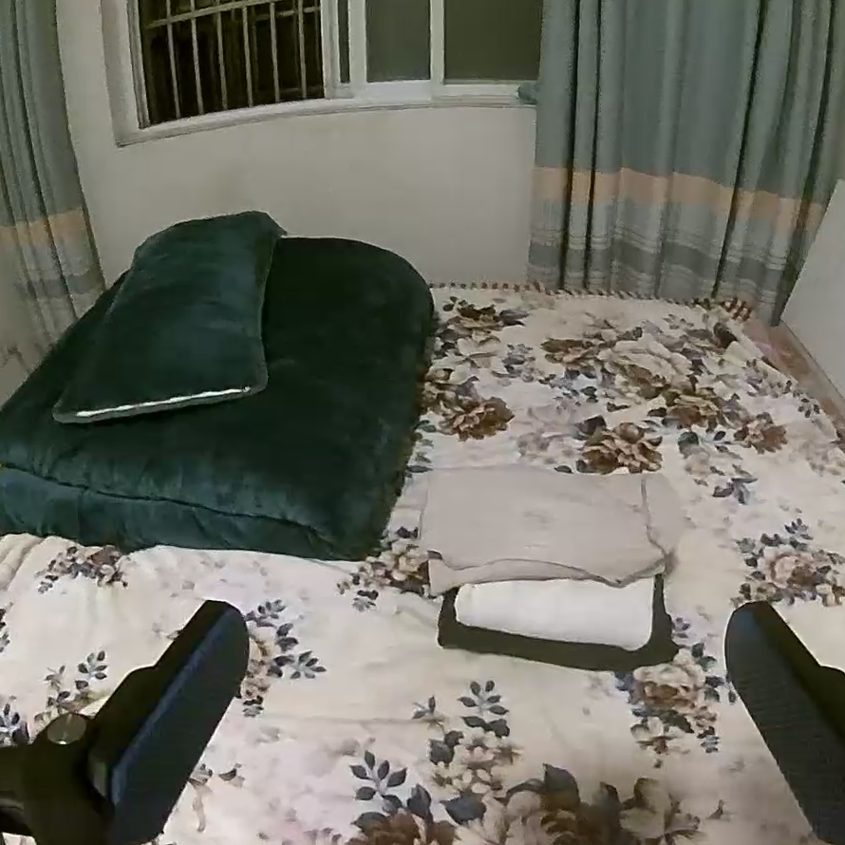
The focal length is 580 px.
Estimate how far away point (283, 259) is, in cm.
117.9
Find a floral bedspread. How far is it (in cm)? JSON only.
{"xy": [479, 835], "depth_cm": 53.3}
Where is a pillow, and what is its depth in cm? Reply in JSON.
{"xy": [186, 321], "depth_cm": 91.1}
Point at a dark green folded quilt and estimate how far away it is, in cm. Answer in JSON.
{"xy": [215, 444], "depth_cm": 82.2}
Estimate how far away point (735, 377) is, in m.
1.212
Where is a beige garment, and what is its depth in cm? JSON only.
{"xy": [540, 521], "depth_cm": 69.6}
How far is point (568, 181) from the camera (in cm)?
145.2
